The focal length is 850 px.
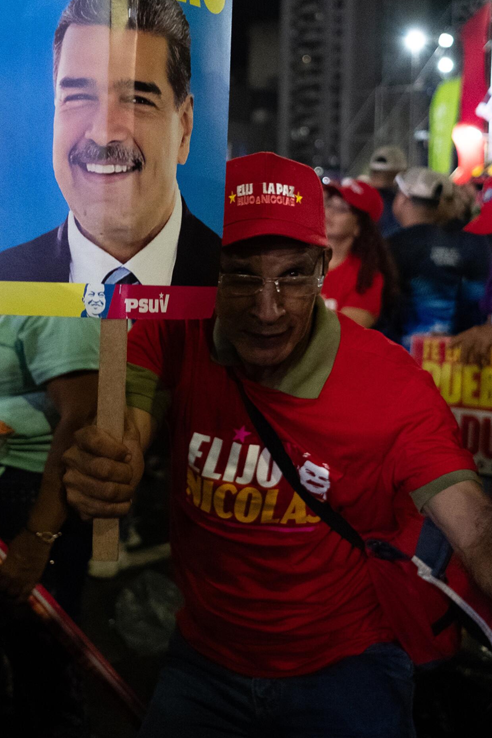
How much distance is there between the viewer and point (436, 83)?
139 feet

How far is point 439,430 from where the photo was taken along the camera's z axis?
7.43ft

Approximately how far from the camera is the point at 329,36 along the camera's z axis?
6717cm

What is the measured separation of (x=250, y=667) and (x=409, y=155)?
48.2 metres

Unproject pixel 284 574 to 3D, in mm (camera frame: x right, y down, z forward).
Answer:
(107, 561, 2375)

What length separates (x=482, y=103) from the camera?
15.9 meters

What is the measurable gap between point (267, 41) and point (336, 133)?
15683 mm

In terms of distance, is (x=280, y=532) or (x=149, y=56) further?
(x=280, y=532)

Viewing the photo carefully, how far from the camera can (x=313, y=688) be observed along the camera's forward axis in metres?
2.33

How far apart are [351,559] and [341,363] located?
551mm

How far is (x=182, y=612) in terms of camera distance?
8.60 feet

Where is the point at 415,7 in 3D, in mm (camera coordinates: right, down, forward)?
(13975, -29901, 67920)

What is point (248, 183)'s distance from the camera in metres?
2.39

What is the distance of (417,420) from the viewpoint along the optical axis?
2.29 meters

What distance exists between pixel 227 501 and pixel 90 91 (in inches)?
45.7

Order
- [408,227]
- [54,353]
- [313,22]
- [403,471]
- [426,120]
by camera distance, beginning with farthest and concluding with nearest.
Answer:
[313,22] > [426,120] > [408,227] > [54,353] > [403,471]

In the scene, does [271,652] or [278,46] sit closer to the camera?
[271,652]

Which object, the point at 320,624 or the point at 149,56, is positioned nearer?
the point at 149,56

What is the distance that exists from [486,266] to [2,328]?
11.3 ft

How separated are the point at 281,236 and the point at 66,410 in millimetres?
998

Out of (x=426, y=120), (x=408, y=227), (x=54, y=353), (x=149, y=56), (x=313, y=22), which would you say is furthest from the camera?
(x=313, y=22)

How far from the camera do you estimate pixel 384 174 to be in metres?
8.17

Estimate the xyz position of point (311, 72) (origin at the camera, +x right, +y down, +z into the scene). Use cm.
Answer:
(532, -2440, 6827)
